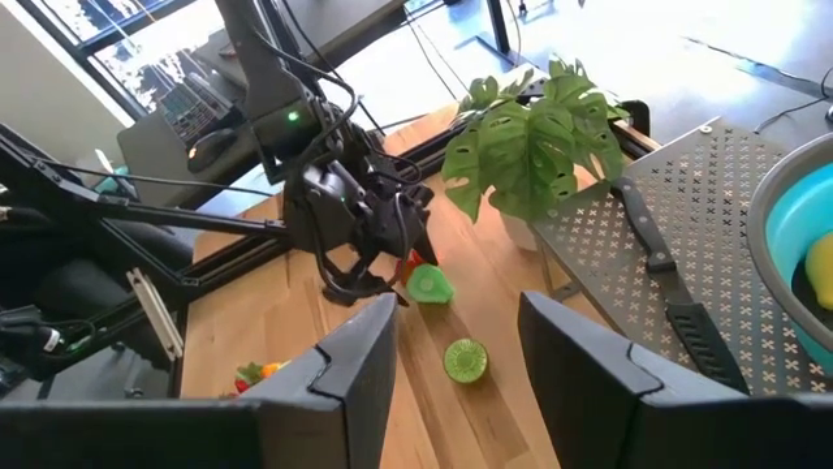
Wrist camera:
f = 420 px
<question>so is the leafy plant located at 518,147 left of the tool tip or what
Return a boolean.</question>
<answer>False</answer>
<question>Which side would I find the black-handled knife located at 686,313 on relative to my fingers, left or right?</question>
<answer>I'd say right.</answer>
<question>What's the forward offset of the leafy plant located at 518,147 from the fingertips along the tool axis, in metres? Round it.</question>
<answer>Something like 0.29m.</answer>
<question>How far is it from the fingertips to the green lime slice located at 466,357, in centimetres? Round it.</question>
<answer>My estimate: 36cm.</answer>
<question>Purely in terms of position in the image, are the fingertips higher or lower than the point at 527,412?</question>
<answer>In the image, the fingertips appear higher than the point at 527,412.</answer>
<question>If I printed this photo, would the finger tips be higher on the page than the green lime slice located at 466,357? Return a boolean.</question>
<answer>True.</answer>
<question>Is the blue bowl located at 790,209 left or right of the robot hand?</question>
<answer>Right, I think.</answer>
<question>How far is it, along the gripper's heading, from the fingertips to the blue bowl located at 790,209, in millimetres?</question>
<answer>I'd say 155mm.</answer>
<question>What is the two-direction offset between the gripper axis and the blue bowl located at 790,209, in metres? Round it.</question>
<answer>The gripper should go 0.22m right and 0.02m down.</answer>
